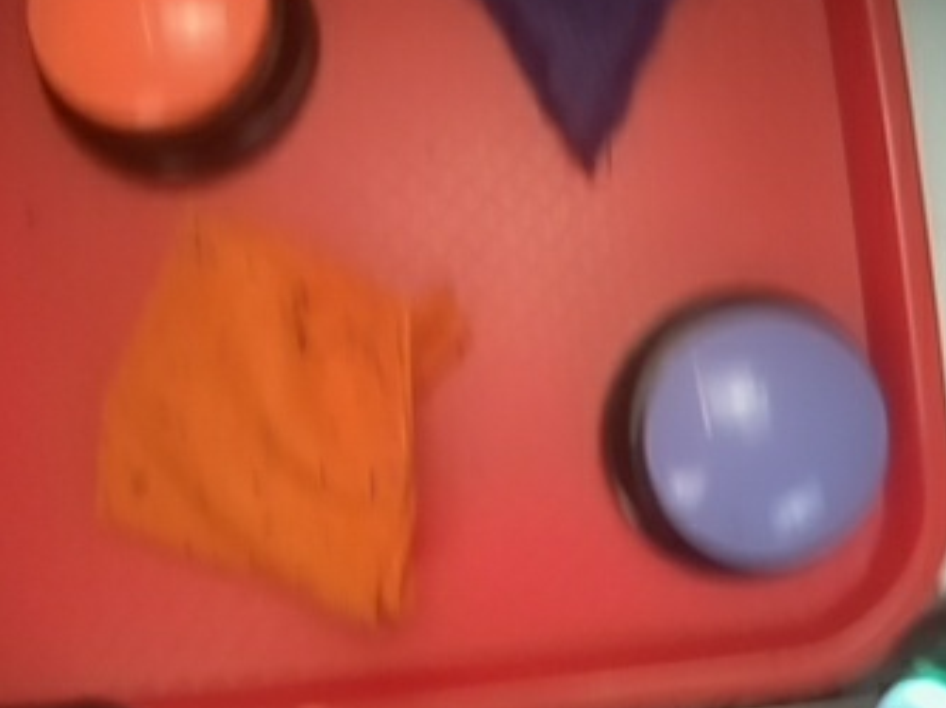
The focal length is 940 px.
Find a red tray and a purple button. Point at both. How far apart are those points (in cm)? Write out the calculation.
Red tray: pixel (525, 666), depth ≈ 28.4 cm
Purple button: pixel (754, 434), depth ≈ 26.2 cm
Offset across the image ≈ 9.6 cm
Depth offset = 28.4 - 26.2 = 2.2 cm
Total distance = √(offset across the image² + depth offset²) = √(9.6² + 2.2²) = 9.8 cm
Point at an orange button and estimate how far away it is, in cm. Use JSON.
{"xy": [148, 4], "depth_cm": 24.9}
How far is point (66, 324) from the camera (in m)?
0.278
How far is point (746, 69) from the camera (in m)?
0.292
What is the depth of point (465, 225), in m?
0.286
